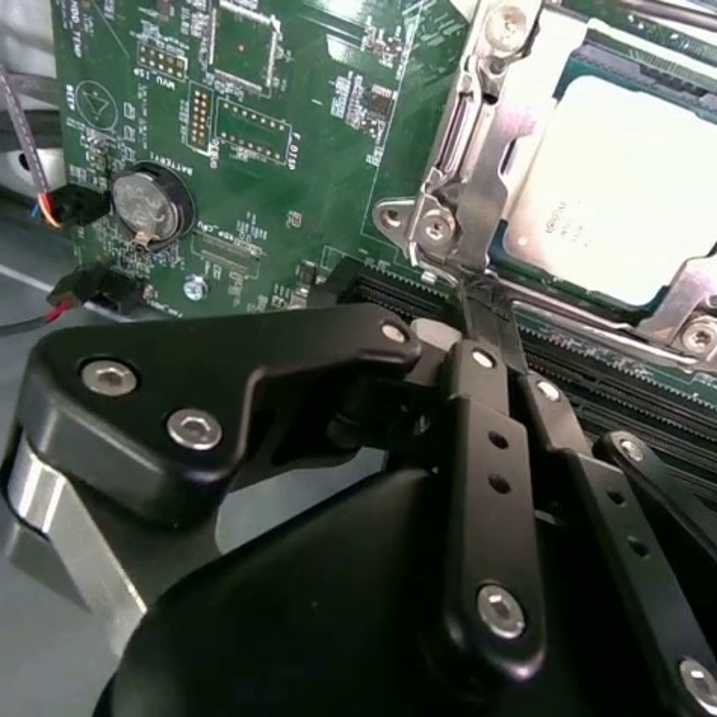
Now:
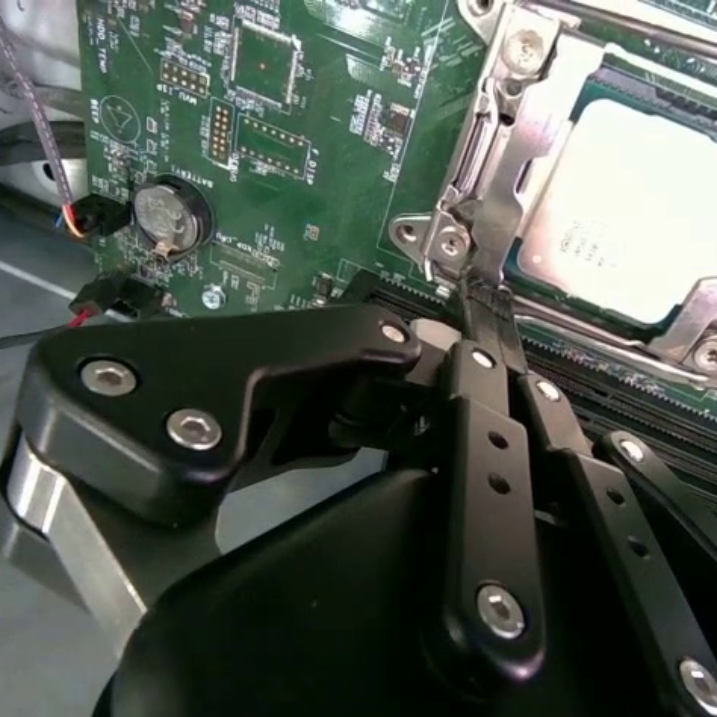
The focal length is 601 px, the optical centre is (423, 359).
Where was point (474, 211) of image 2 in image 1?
[458, 193]
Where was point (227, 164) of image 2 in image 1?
[207, 150]
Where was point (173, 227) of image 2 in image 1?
[153, 216]
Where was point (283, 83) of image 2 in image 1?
[263, 66]
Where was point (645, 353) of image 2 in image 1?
[632, 336]
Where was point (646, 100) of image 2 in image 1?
[631, 77]
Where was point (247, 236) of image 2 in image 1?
[228, 225]
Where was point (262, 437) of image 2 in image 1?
on the gripper
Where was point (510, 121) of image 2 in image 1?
[493, 101]
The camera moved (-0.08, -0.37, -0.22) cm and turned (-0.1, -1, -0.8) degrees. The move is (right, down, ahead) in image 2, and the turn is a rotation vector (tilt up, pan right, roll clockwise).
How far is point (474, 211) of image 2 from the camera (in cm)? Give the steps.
Match in image 1: (458, 193)
Lens distortion: small
With the camera's turn undone = (458, 193) rotated by (0.1, 1, 0.8) degrees = (471, 192)
Disparity in y = 192 - 211 = -19 px
Pixels from centre = 192 - 359 = -167 px
Depth = (focal length * move down - pixels from centre * move ahead) / disparity = (601 * (-0.37) - (-167) * (-0.22)) / (-19) = (-222.37 - 36.74) / (-19) = -259.11 / (-19) = 13.6 cm
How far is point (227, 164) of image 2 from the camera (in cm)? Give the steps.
Match in image 1: (207, 150)
Lens distortion: small
With the camera's turn undone = (207, 150) rotated by (0.1, 1, 0.8) degrees = (222, 147)
Disparity in y = 147 - 164 = -17 px
Pixels from centre = 147 - 359 = -212 px
Depth = (focal length * move down - pixels from centre * move ahead) / disparity = (601 * (-0.37) - (-212) * (-0.22)) / (-17) = (-222.37 - 46.64) / (-17) = -269.01 / (-17) = 15.8 cm
